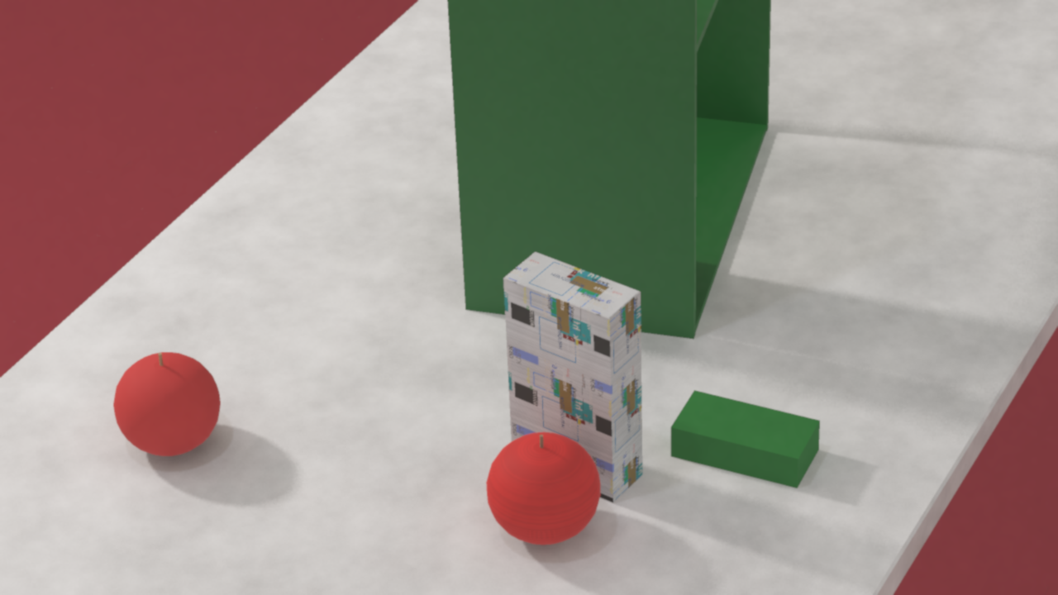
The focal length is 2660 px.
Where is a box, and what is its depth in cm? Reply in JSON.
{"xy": [577, 364], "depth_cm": 182.4}
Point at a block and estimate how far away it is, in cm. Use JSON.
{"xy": [745, 439], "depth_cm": 188.7}
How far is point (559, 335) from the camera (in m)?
1.820
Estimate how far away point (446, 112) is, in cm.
230.9
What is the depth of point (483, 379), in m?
1.998
